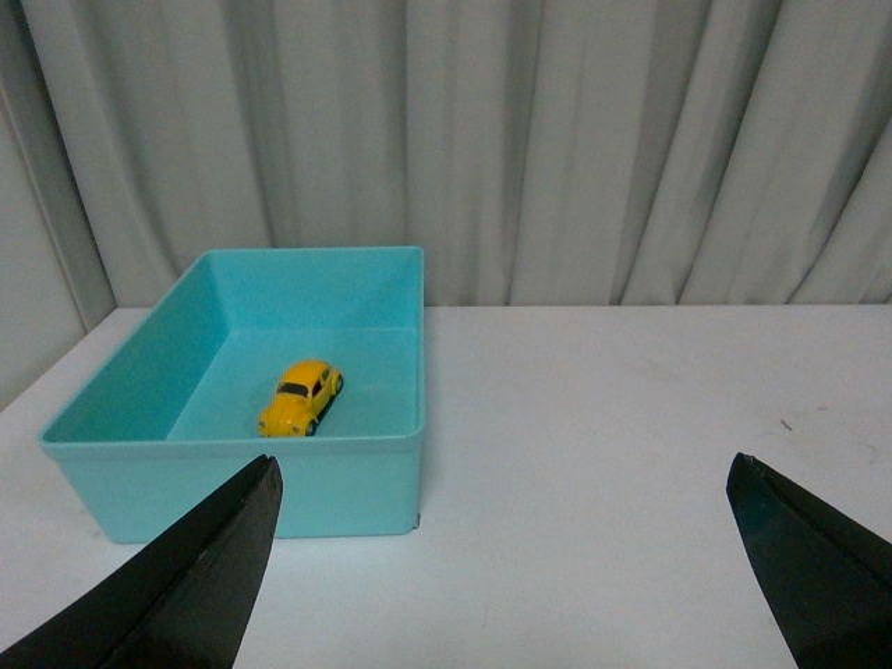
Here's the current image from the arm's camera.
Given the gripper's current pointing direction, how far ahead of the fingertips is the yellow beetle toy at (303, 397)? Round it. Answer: 0.30 metres
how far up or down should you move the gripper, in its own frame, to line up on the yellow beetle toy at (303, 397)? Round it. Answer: down 0.20 metres
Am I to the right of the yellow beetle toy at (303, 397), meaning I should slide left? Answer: yes
